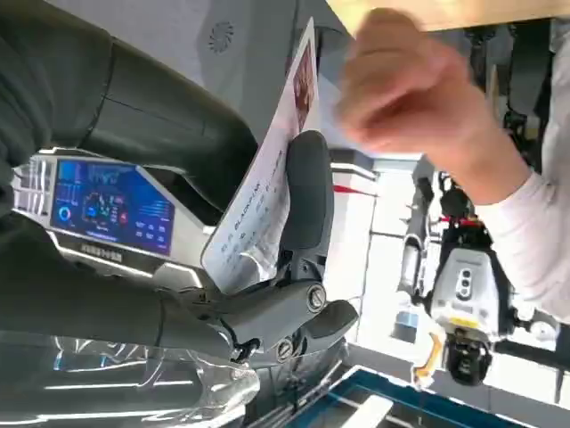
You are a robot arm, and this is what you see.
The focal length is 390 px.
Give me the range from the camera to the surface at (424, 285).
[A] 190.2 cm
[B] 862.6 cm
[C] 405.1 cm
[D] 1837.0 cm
A
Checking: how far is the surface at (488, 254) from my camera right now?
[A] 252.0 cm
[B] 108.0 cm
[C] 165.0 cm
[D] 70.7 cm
C
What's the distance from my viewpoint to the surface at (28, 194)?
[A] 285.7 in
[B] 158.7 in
A
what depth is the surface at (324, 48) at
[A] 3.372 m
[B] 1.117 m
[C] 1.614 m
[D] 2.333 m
D
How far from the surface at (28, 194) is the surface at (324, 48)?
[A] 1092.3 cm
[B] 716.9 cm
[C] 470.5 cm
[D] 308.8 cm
B
